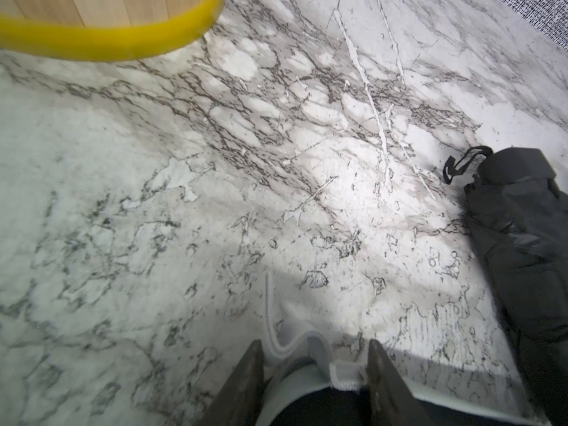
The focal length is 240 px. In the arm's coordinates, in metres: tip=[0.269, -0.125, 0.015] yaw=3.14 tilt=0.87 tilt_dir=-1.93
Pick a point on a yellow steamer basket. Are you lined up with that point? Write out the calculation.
Yellow steamer basket: at (90, 48)
Spot straight below the gripper: (303, 349)
Error right in the picture ≈ -0.101 m
Error up in the picture ≈ 0.118 m
Picture right, in the arm's axes = (cos(yaw), sin(yaw)) = (cos(3.14), sin(3.14)) = (-1.000, 0.002)
Picture up, in the arm's axes = (-sin(yaw), cos(yaw)) = (-0.002, -1.000)
Move = error right × picture right + error up × picture up = -0.101 × (-1.000, 0.002) + 0.118 × (-0.002, -1.000) = (0.101, -0.118) m
Goal = tip + move = (0.269, -0.125) + (0.101, -0.118) = (0.370, -0.243) m
Distance to move = √(0.101² + (-0.118)²) = 0.155 m
Lined up (within 0.02 m)? 0.155 ≥ 0.02, so no
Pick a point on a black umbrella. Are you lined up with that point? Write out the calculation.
Black umbrella: at (535, 257)
Spot straight below the gripper: (303, 349)
Error right in the picture ≈ 0.128 m
Error up in the picture ≈ 0.039 m
Picture right, in the arm's axes = (cos(yaw), sin(yaw)) = (cos(3.14), sin(3.14)) = (-1.000, 0.002)
Picture up, in the arm's axes = (-sin(yaw), cos(yaw)) = (-0.002, -1.000)
Move = error right × picture right + error up × picture up = 0.128 × (-1.000, 0.002) + 0.039 × (-0.002, -1.000) = (-0.128, -0.039) m
Goal = tip + move = (0.269, -0.125) + (-0.128, -0.039) = (0.141, -0.164) m
Distance to move = √((-0.128)² + (-0.039)²) = 0.134 m
Lined up (within 0.02 m)? 0.134 ≥ 0.02, so no
